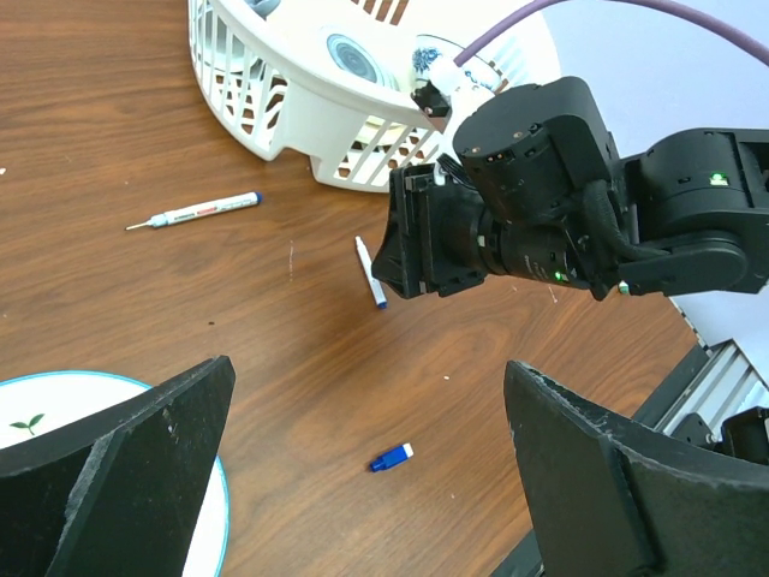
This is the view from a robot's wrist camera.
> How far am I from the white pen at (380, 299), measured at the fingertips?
326 millimetres
